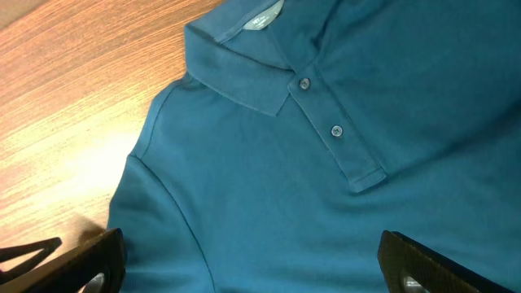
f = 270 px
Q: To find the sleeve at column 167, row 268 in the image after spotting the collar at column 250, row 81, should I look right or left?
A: left
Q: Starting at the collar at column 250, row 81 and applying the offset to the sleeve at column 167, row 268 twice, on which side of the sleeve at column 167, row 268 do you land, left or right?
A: left
